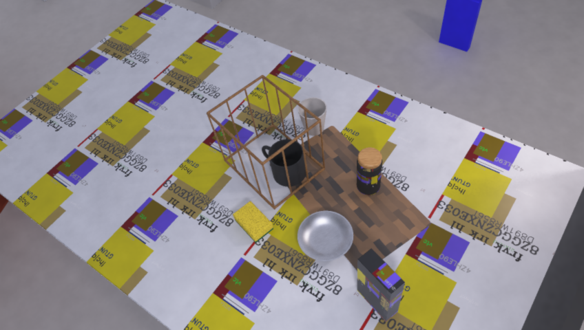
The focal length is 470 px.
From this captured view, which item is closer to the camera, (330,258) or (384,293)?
(384,293)

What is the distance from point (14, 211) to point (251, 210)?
59.12 inches

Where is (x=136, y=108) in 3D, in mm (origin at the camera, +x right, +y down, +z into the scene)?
(-485, -177, 1460)

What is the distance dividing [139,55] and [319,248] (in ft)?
3.16

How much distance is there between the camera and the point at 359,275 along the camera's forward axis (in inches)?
37.90

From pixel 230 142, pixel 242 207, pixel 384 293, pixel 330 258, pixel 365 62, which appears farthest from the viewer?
pixel 365 62

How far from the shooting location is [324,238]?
1.13 m

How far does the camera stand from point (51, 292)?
73.49 inches

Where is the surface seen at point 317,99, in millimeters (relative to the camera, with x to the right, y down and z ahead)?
(69, -181, 1287)

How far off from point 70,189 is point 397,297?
3.049ft

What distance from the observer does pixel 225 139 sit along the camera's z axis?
1156 millimetres

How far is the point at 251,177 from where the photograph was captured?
1.26 meters

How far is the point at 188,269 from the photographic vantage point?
1125mm

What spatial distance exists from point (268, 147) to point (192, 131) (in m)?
0.29

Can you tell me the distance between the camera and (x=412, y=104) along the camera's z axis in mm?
1350

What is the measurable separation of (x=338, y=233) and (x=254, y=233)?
0.20m

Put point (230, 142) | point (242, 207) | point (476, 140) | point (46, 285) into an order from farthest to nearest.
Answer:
point (46, 285)
point (230, 142)
point (476, 140)
point (242, 207)

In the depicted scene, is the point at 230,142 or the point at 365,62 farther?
the point at 365,62

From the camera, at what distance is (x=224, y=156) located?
128.1cm

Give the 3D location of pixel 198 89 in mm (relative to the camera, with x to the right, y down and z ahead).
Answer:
(-295, -241, 1480)

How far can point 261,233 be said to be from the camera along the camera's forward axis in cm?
113.3

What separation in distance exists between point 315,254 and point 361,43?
66.81 inches

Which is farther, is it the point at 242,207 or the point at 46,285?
the point at 46,285
